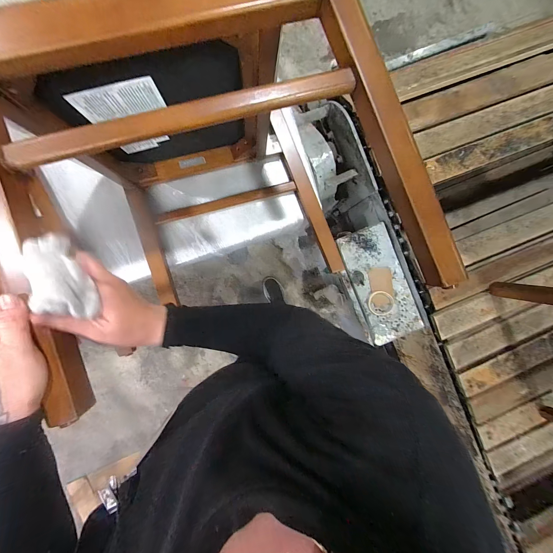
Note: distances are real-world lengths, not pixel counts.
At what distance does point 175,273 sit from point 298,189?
926 mm

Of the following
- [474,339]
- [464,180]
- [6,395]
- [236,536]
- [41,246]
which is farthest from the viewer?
[464,180]

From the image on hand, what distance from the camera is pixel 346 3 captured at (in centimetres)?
28.8

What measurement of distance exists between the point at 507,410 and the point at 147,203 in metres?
1.318

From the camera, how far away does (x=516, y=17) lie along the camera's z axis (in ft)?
4.476

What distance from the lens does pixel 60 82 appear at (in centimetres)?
39.0

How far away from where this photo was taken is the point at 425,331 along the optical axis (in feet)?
3.028

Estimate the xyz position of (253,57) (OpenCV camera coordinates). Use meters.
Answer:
(-0.032, -0.311, 0.362)

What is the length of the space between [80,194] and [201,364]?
3.288 feet

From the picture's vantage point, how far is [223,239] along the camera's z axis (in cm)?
72.1

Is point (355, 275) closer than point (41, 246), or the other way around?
point (41, 246)

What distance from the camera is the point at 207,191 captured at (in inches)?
27.31

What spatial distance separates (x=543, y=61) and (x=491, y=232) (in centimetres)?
64.8

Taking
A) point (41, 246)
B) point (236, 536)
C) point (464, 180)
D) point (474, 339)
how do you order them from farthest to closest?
point (464, 180)
point (474, 339)
point (41, 246)
point (236, 536)

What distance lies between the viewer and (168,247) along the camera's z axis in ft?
2.288

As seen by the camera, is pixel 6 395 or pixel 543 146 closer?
pixel 6 395

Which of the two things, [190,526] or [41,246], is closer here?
[190,526]

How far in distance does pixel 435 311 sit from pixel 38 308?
997 mm

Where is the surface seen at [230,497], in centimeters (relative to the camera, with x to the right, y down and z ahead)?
(-3.4, 16.6, 19.2)

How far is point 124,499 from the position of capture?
0.246 meters

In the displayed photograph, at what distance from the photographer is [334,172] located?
92.9 cm

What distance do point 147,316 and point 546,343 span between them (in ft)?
4.066

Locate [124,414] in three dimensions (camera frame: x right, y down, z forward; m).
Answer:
(-0.821, 0.746, 1.379)
